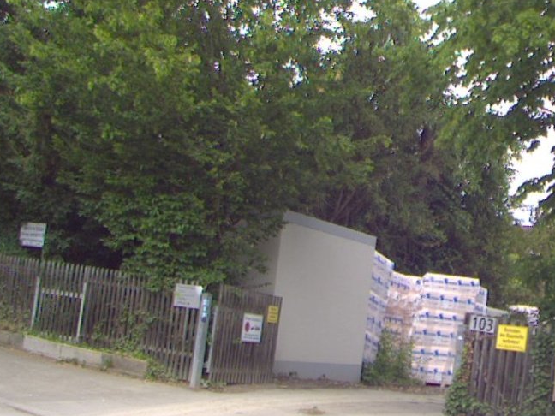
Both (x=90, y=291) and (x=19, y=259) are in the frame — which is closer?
(x=90, y=291)

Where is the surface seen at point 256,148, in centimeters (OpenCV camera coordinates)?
(-25, -79, 1237)

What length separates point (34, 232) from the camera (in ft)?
49.7

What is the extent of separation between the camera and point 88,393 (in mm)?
10714

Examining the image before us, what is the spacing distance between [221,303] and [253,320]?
2.97 feet

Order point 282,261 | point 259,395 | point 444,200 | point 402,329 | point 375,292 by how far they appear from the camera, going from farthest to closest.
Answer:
point 444,200 > point 402,329 > point 375,292 > point 282,261 > point 259,395

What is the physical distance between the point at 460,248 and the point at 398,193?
536cm

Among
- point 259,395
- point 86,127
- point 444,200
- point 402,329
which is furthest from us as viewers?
point 444,200

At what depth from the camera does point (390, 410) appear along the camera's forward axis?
37.6 ft

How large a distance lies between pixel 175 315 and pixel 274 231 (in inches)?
76.2

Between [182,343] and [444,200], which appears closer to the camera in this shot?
[182,343]

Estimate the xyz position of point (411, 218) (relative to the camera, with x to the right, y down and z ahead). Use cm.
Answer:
(401, 28, 2528)

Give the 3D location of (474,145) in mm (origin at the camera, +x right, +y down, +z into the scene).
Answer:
(2134, -665, 9110)

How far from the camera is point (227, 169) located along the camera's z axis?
12485mm

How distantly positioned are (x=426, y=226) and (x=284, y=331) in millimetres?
12560

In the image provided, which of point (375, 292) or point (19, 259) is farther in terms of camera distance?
point (375, 292)

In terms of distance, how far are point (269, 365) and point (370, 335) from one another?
4.74 meters

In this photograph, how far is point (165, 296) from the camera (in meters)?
12.4

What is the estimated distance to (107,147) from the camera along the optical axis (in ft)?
42.0

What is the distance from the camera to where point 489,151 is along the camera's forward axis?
8.69 metres

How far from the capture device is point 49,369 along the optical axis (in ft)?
40.9

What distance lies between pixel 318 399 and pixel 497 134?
477cm

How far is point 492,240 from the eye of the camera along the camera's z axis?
103 feet
